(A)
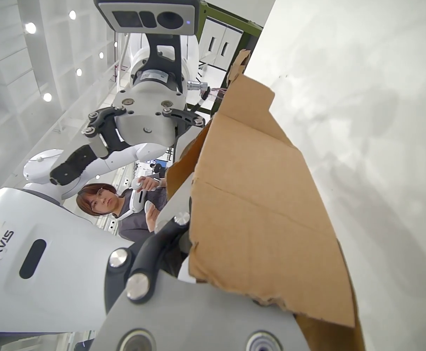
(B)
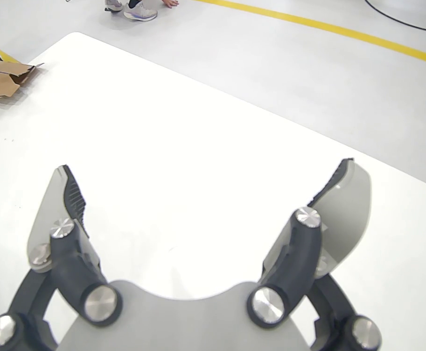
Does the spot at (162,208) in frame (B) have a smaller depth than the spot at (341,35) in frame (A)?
no
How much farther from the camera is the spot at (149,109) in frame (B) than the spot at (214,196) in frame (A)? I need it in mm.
370mm
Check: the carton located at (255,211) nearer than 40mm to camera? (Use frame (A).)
no
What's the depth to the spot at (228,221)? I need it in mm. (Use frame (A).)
67mm
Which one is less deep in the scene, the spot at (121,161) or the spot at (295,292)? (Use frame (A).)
the spot at (295,292)
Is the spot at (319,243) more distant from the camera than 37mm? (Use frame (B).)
yes
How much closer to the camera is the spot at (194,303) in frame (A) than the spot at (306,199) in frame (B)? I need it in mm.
295mm
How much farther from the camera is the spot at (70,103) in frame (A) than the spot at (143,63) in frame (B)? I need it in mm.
4032mm
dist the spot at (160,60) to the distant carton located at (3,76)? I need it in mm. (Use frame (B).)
1132mm
